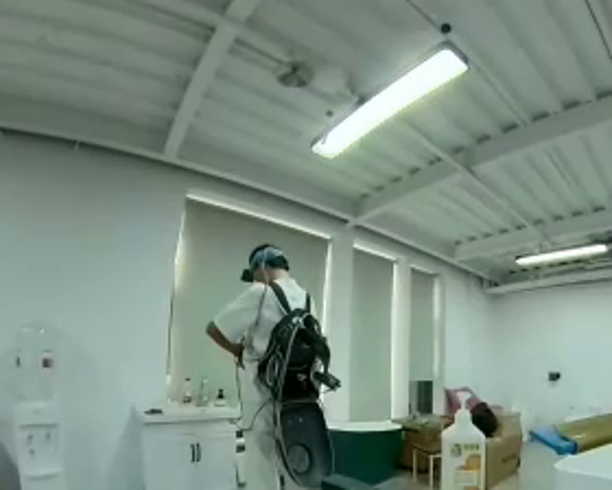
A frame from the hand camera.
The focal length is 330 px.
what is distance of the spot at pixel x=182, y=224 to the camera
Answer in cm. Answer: 329.2 cm.
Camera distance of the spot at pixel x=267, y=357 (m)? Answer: 1.600 m.
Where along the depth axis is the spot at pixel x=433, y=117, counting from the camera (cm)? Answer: 254.8 cm.
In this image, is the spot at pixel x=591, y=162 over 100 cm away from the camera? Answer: Yes.
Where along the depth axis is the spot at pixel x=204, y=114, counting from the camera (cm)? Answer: 289.8 cm.
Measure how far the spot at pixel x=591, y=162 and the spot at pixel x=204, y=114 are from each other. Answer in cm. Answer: 337.3 cm.
